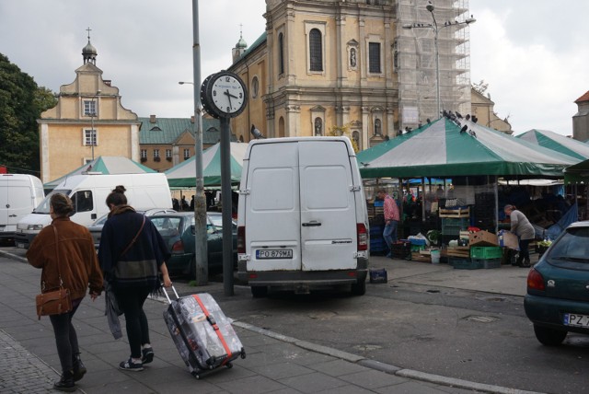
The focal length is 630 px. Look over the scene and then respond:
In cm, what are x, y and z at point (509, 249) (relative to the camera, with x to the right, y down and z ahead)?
(507, 125, 1490)

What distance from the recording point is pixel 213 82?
11.7 m

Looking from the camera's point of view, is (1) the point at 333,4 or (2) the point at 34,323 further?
(1) the point at 333,4

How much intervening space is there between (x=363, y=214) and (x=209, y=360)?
4.30 metres

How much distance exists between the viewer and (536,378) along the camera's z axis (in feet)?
19.9

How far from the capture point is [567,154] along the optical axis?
65.2 ft

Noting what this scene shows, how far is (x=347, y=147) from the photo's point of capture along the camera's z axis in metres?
9.70

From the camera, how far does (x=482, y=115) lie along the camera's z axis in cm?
7206

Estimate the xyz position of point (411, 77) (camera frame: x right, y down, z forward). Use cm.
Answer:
(1020, -1036, 5491)

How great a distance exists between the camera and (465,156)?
1595cm

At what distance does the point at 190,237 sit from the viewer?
45.7 feet

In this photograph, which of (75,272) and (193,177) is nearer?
(75,272)

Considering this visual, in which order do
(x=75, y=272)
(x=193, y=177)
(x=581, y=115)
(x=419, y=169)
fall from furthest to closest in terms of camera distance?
1. (x=581, y=115)
2. (x=193, y=177)
3. (x=419, y=169)
4. (x=75, y=272)

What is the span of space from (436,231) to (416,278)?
3.47 m

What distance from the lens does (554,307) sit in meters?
6.75

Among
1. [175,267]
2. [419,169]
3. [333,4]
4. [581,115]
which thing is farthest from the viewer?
[581,115]

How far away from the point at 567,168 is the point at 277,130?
4931 centimetres

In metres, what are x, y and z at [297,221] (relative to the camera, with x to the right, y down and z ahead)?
(0.05, 0.37, 9.63)

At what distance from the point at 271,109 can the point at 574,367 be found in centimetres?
5725

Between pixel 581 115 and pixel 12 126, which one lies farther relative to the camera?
pixel 581 115

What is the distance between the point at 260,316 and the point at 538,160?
9.94 m

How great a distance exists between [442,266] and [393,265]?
1173 mm

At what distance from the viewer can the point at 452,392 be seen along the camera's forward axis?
5699 millimetres
